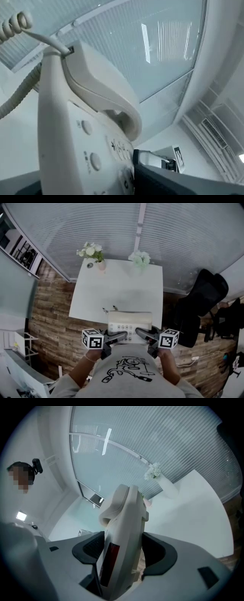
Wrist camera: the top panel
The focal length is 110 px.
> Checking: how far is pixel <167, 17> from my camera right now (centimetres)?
It's 80.9 centimetres away.
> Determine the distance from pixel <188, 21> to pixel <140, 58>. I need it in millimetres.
That's roughly 629 millimetres.
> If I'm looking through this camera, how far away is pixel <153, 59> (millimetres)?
About 1052 millimetres.
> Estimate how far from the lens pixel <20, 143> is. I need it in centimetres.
Looks like 28.1 centimetres.
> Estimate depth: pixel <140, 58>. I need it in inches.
37.6 inches, roughly.
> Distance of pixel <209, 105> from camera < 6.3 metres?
yes
